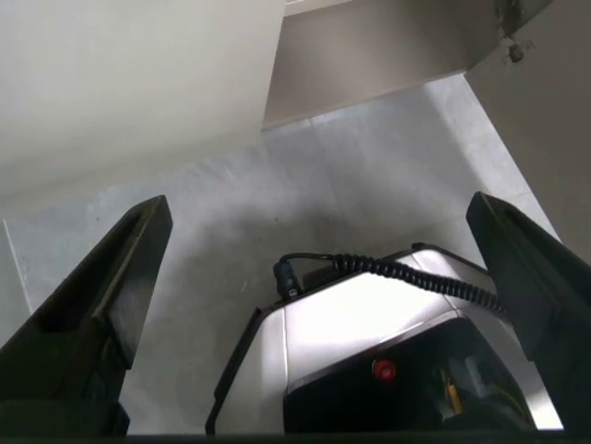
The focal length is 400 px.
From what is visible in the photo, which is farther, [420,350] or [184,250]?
[184,250]

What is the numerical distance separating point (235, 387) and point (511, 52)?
1.900 ft

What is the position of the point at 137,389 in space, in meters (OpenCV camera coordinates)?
(-0.265, 0.278, 0.658)

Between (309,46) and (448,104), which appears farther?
(448,104)

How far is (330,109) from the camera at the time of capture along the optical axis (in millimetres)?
620

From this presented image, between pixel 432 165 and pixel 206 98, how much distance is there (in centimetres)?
52.2

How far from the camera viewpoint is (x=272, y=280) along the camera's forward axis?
0.71 meters

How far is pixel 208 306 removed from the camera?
0.69 m

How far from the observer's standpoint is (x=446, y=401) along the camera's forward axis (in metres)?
0.51

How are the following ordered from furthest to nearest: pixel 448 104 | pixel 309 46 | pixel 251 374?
pixel 448 104
pixel 309 46
pixel 251 374

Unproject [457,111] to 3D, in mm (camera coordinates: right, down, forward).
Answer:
(320, -219, 801)

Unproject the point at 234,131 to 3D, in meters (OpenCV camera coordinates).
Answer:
(-0.082, -0.120, 0.534)

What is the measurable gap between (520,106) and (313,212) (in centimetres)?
36.8

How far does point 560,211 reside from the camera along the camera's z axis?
0.64 meters

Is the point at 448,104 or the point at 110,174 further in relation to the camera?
the point at 448,104

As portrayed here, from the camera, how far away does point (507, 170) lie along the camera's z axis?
80.3cm

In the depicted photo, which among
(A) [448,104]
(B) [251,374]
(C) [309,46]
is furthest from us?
(A) [448,104]

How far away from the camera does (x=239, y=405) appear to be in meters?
0.46

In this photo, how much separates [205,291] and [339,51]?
1.481ft

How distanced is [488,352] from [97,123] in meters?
0.52

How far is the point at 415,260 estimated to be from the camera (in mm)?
502

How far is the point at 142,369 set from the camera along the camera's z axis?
0.66 metres

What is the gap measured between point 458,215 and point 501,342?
1.070 ft
